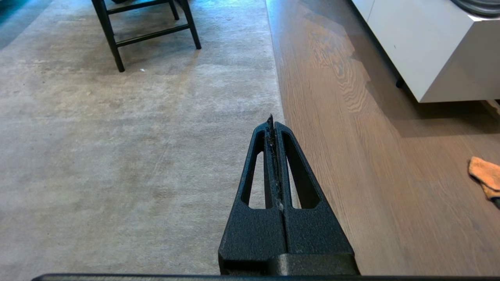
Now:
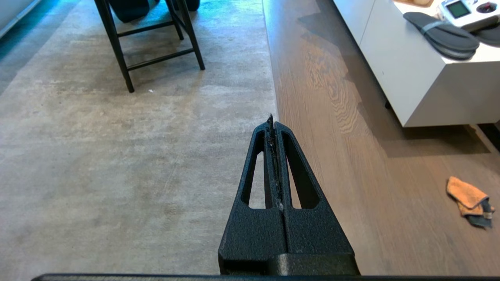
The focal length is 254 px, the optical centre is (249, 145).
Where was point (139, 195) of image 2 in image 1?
[126, 177]
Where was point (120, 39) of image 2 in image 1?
[110, 16]
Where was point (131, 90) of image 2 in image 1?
[121, 70]
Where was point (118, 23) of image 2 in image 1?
[110, 3]
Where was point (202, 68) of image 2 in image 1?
[198, 48]
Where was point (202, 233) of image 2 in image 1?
[195, 218]
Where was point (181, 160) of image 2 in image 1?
[174, 140]
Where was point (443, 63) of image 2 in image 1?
[470, 22]
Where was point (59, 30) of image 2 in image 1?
[47, 10]
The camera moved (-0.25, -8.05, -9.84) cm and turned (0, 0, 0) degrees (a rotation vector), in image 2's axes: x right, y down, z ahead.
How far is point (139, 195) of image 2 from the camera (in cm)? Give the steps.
In image 1: (126, 177)
Lens distortion: small
Without the rotation = (126, 177) rotated by (0, 0, 0) degrees = (126, 177)
Disparity in y = 177 − 195 = -18 px
Pixels from centre = 177 − 145 = 32 px
Depth = (focal length × move down − pixels from centre × move ahead) / disparity = (254 × (-8.05) − 32 × (-9.84)) / (-18) = (-2044.7 − (-314.88)) / (-18) = -1729.82 / (-18) = 96.1 cm
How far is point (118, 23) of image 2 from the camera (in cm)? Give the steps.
In image 1: (110, 3)
Lens distortion: small
Without the rotation = (110, 3) rotated by (0, 0, 0) degrees = (110, 3)
Disparity in y = 3 − 23 = -20 px
Pixels from centre = 3 − 145 = -142 px
Depth = (focal length × move down − pixels from centre × move ahead) / disparity = (254 × (-8.05) − (-142) × (-9.84)) / (-20) = (-2044.7 − 1397.28) / (-20) = -3441.98 / (-20) = 172.1 cm
